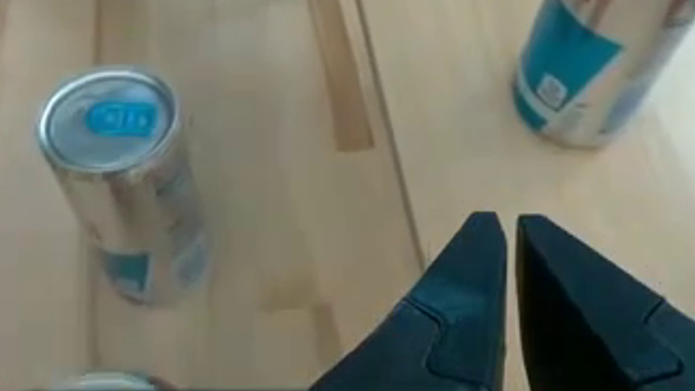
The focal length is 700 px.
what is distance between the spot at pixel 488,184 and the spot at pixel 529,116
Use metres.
The distance is about 0.036 m.
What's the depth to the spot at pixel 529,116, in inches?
Around 11.0 in.
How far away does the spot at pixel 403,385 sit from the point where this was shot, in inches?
2.4 in or so.
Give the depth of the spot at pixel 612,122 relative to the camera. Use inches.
Around 10.4 in.
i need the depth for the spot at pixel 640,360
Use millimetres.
Maybe 61 mm.
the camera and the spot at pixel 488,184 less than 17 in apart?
Yes
